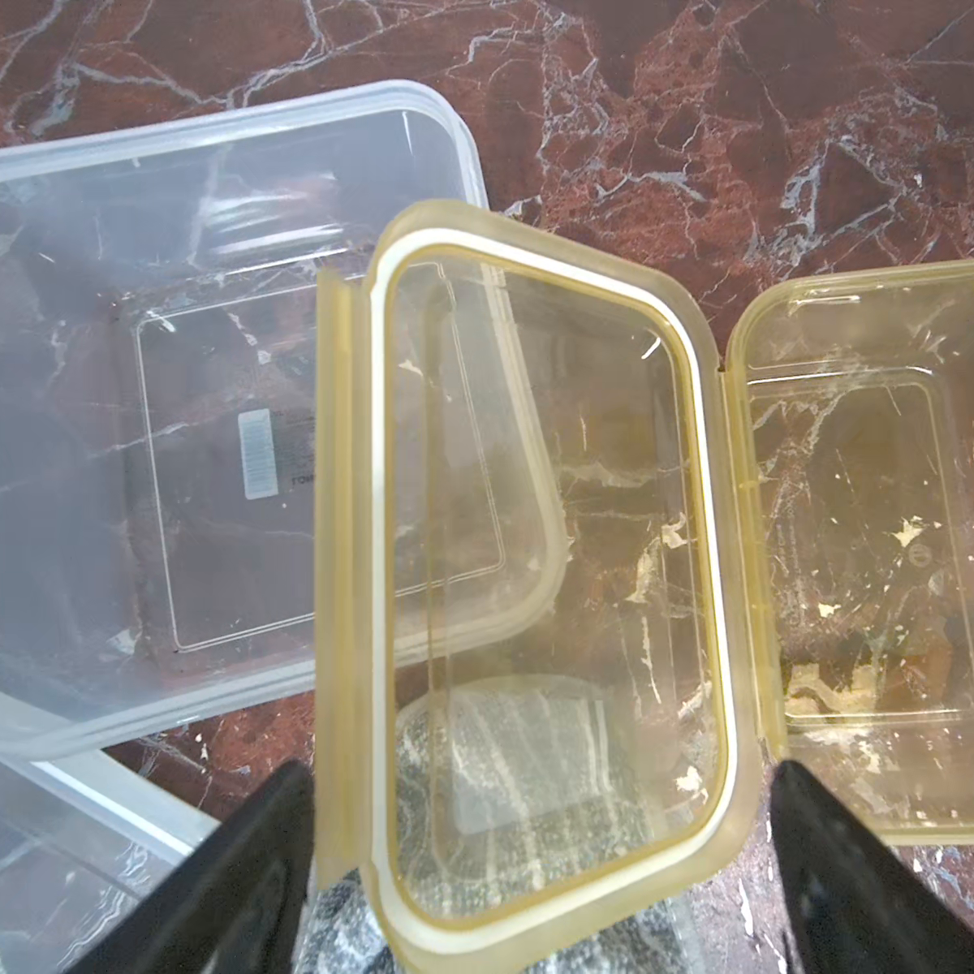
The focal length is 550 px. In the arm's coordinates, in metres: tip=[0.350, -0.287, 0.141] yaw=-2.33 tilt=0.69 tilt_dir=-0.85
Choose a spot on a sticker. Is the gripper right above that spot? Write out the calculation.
Sticker: at (260, 478)
Where the gripper would land: (525, 699)
Error right in the picture ≈ -0.110 m
Error up in the picture ≈ 0.079 m
Picture right, in the arm's axes = (cos(yaw), sin(yaw)) = (cos(-2.33), sin(-2.33)) = (-0.688, -0.725)
Picture up, in the arm's axes = (-sin(yaw), cos(yaw)) = (0.725, -0.688)
Move = error right × picture right + error up × picture up = -0.110 × (-0.688, -0.725) + 0.079 × (0.725, -0.688) = (0.133, 0.025) m
Goal = tip + move = (0.350, -0.287) + (0.133, 0.025) = (0.483, -0.262) m
Distance to move = √(0.133² + 0.025²) = 0.135 m
Lined up (within 0.02 m)? 0.135 ≥ 0.02, so no
